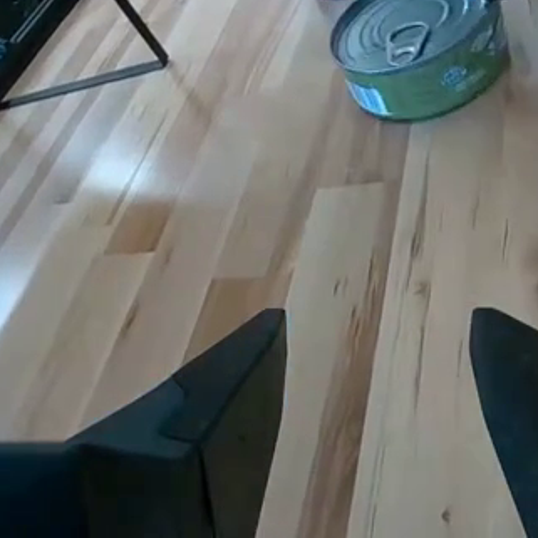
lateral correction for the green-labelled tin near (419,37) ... right
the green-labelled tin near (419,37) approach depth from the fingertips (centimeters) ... 17.4
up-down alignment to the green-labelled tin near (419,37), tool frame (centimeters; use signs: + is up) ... 5.8
